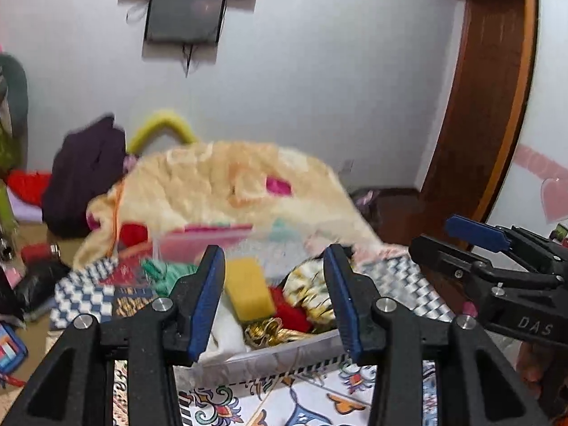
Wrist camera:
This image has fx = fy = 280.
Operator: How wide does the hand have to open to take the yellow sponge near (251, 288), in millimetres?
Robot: Approx. 35 millimetres
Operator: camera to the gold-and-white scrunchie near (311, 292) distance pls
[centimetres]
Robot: Approx. 25.3 centimetres
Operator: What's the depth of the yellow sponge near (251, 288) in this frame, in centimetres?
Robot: Approx. 21.9 centimetres
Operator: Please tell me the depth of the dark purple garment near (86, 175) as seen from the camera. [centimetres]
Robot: Approx. 67.0 centimetres
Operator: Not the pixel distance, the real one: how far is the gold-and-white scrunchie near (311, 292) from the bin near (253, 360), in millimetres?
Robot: Approx. 91 millimetres
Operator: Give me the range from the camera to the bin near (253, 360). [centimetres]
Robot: Approx. 18.9 centimetres
